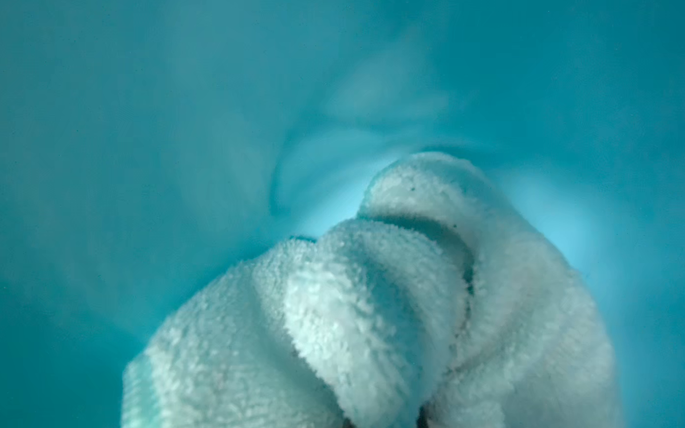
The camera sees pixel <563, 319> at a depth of 8.7 centimetres.
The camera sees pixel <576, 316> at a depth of 8.8 centimetres.
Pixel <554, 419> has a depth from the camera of 9.1 centimetres.
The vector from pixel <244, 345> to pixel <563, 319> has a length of 8.7 centimetres.
